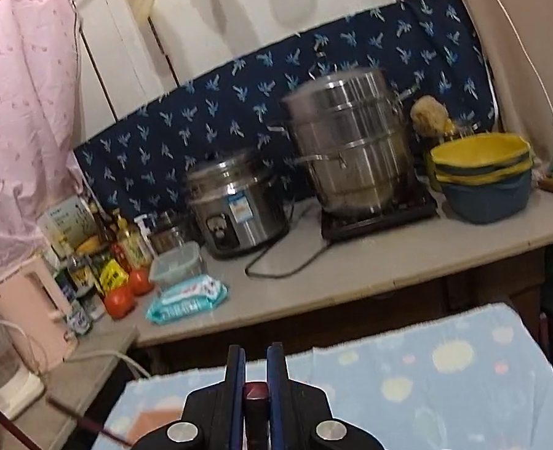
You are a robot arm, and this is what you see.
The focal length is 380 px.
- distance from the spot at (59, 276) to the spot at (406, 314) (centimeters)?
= 90.5
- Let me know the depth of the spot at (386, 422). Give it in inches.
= 15.8
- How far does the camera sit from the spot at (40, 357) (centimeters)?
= 70.7
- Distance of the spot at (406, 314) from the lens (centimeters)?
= 80.8
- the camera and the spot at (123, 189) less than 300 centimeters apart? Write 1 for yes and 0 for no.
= 1
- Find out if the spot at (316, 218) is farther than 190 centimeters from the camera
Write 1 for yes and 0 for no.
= 0
